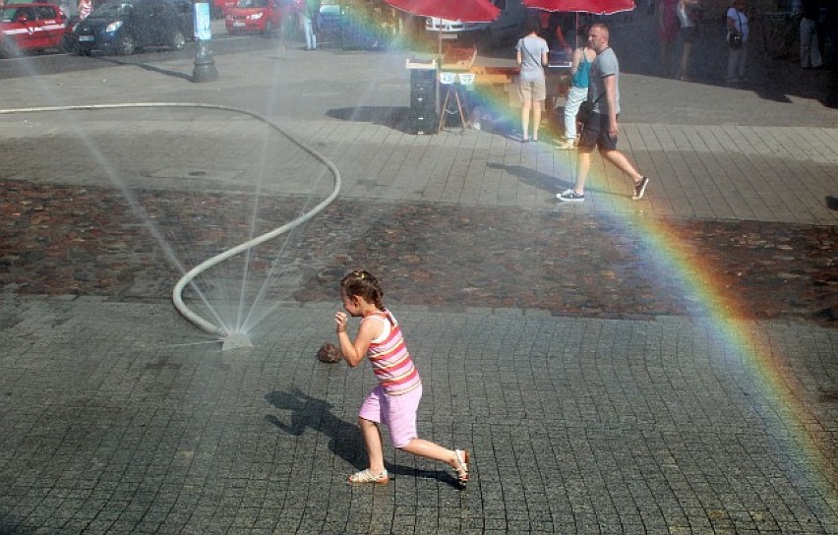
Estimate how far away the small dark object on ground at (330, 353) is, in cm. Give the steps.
Opposite edges: (316, 354), (342, 354)
Real size ≈ 17.3 cm
Size in pixels = 342 - 316 = 26 px
Focal length ≈ 1050 px
Depth = focal length × real size / size in pixels = 1050 × 17.3 / 26 = 698.7 cm
